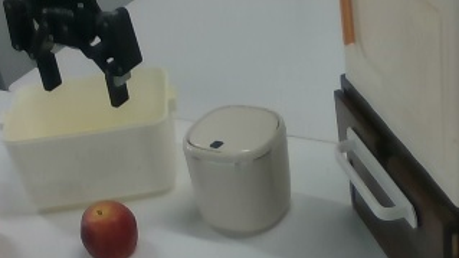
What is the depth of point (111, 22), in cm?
82.3
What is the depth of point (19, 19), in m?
0.891
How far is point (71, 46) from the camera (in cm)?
87.1
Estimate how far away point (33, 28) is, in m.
0.914
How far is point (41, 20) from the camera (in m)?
0.859
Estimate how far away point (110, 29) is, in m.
0.827
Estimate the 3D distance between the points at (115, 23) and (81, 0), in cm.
3.9
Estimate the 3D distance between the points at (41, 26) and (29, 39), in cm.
5.9
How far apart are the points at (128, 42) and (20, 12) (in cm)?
13.0
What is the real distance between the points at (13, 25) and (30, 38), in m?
0.028
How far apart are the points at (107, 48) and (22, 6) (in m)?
0.103
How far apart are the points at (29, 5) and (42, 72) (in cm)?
10.4
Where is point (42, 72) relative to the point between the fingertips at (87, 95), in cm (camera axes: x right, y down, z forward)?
-4.7, -2.4, -0.1
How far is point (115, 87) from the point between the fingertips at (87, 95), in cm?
5.6
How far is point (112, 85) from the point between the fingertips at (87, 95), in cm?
5.6
